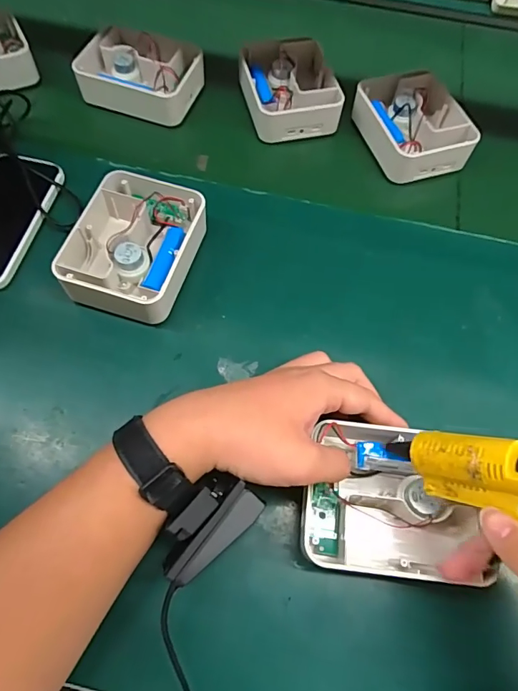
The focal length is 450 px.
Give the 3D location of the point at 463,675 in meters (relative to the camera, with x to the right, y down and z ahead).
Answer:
(0.138, 0.223, 0.302)

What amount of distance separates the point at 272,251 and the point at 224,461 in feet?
0.768

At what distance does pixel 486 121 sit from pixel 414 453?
2.046 ft

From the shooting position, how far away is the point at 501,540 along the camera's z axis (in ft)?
0.774

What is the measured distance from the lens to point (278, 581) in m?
0.318

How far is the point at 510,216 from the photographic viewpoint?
0.700m

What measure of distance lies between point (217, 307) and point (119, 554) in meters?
0.220

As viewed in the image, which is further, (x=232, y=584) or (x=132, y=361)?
(x=132, y=361)

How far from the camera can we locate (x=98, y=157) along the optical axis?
474mm

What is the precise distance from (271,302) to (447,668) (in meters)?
0.304

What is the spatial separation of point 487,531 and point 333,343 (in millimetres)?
195

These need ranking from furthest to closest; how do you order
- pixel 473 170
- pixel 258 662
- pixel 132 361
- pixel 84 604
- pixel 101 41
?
pixel 473 170 → pixel 101 41 → pixel 132 361 → pixel 258 662 → pixel 84 604

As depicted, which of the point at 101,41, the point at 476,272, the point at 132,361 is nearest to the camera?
the point at 132,361

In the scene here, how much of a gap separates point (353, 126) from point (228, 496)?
1.498 ft

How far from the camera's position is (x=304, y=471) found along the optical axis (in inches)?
10.64

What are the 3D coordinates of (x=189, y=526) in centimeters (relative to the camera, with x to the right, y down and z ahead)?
(-4.1, 10.8, 26.7)

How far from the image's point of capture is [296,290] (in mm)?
416

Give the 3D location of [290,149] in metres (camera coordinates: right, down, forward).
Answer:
(0.038, -0.236, 0.537)

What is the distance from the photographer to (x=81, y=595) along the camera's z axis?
0.263 m

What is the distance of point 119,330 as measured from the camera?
40.1 cm

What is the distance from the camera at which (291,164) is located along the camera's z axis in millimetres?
545

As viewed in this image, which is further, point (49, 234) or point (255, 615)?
point (49, 234)

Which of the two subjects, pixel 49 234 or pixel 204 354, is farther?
pixel 49 234
